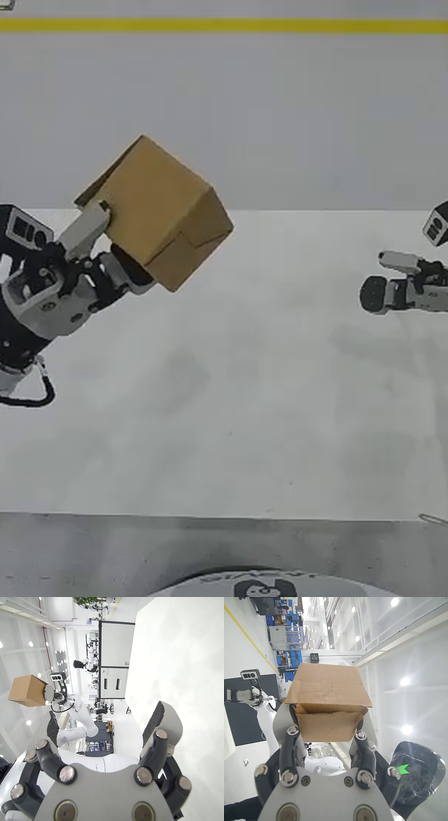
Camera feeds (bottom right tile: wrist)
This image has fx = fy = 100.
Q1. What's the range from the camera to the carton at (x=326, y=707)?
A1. about 9.8cm

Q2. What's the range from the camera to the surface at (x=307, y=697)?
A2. about 9.7cm

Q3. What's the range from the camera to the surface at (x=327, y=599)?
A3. about 606.8cm

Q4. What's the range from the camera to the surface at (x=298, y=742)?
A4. about 8.2cm

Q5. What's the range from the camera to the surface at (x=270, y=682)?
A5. about 105.9cm

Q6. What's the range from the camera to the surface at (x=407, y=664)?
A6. about 505.7cm

